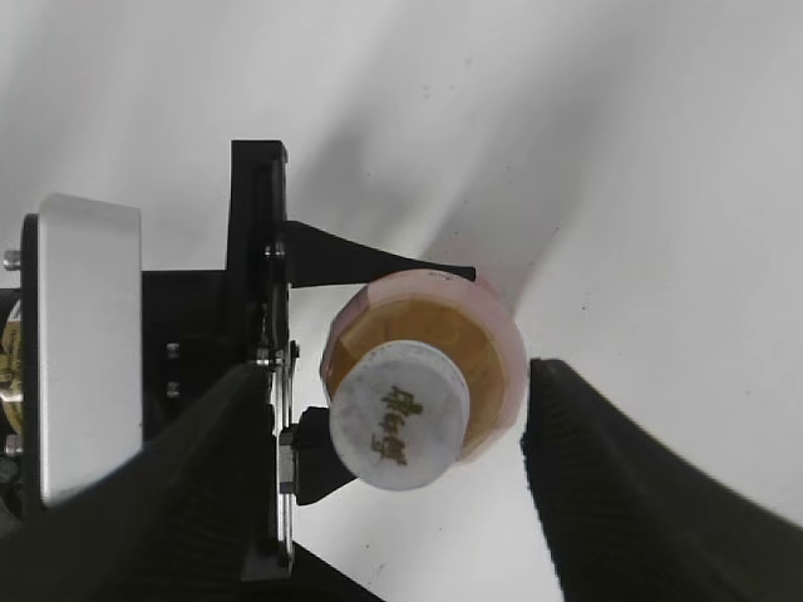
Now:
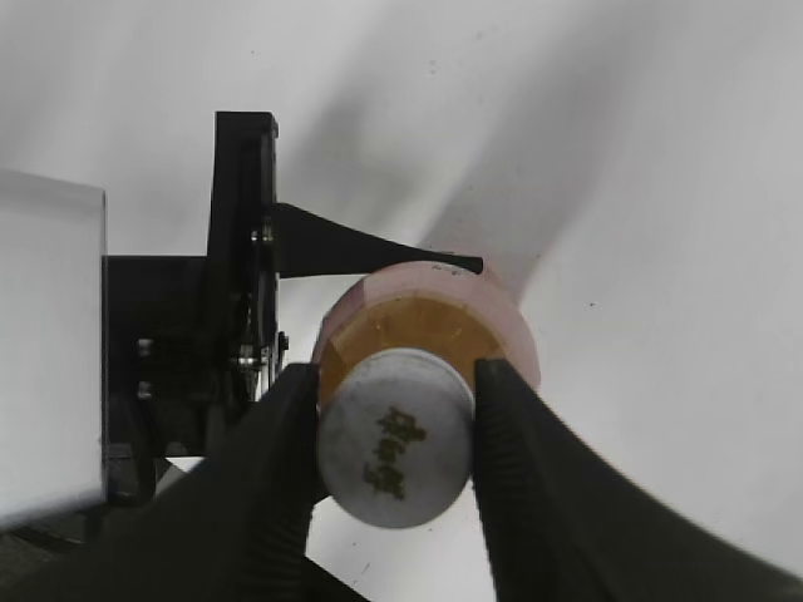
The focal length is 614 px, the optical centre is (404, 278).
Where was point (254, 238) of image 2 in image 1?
[267, 253]
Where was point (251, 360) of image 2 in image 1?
[267, 361]
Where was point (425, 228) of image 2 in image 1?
[425, 242]
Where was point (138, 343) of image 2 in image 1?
[167, 346]
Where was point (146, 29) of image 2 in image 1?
[161, 67]
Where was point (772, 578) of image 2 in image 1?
on the gripper
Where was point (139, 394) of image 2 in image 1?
[169, 393]
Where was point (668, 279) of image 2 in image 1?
[654, 282]
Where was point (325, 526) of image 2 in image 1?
[339, 529]
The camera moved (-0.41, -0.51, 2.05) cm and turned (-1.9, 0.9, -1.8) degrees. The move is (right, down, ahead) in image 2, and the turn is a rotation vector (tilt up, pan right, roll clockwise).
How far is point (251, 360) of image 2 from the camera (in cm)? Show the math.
In image 1: (267, 361)
Lens distortion: small
Without the rotation = (267, 361) rotated by (1.9, -0.9, 1.8) degrees = (255, 336)
Parallax in y = 336 − 360 = -24 px
Pixels from centre = 336 − 278 = 58 px
Depth = (focal length × move down − pixels from centre × move ahead) / parallax = (614 × (-0.51) − 58 × 2.05) / (-24) = (-313.14 − 118.9) / (-24) = -432.04 / (-24) = 18.0 cm
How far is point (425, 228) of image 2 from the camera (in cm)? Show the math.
In image 1: (425, 242)
Lens distortion: small
Without the rotation = (425, 242) rotated by (1.9, -0.9, 1.8) degrees = (417, 222)
Parallax in x = 417 − 425 = -8 px, too small to triangulate
Estimated depth ≈ 32.0 cm
